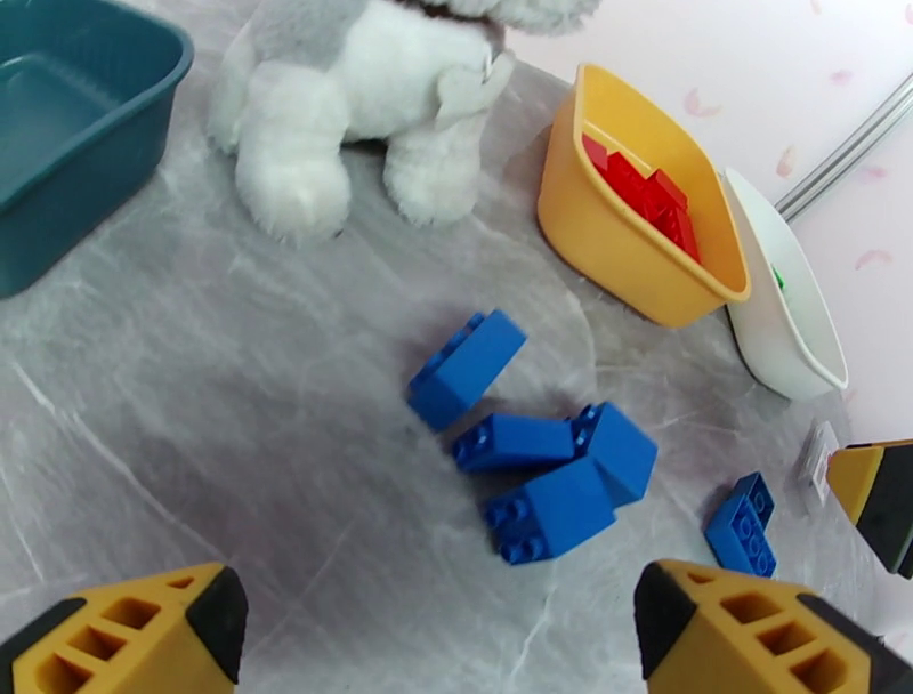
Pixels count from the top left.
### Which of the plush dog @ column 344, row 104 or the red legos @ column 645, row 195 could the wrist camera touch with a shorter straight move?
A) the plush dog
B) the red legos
A) the plush dog

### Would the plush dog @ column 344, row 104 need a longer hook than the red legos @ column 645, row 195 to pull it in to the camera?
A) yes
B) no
B) no

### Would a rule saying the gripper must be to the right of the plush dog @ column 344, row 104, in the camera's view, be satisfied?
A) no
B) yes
B) yes

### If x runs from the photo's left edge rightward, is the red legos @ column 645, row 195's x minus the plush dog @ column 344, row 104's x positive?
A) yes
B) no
A) yes

